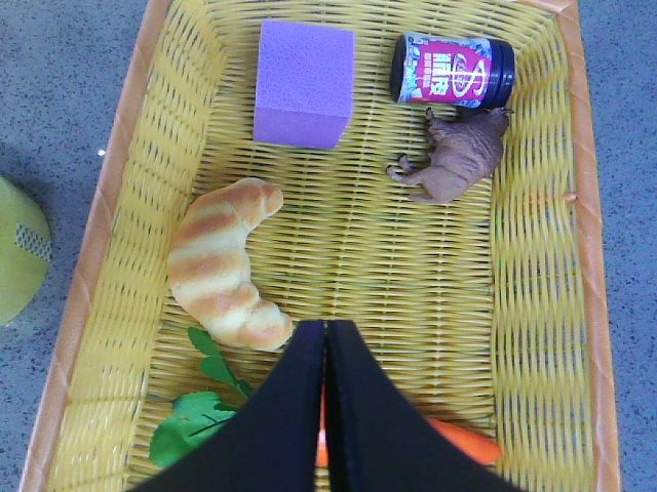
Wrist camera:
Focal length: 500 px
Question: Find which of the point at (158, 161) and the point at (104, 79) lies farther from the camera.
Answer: point at (104, 79)

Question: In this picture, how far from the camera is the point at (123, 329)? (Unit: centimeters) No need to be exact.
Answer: 29

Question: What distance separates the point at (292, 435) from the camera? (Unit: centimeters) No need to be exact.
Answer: 7

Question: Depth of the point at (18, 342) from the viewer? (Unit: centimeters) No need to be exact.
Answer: 32

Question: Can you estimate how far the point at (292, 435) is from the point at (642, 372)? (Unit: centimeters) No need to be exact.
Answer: 36

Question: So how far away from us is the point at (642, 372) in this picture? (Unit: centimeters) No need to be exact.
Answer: 35

